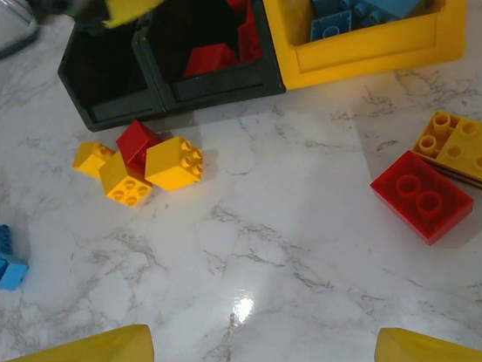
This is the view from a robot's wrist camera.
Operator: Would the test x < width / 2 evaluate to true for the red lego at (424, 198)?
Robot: no
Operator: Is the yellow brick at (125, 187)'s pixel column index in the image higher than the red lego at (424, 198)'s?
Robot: no
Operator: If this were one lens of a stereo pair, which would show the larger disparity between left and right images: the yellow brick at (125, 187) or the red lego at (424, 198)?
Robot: the red lego
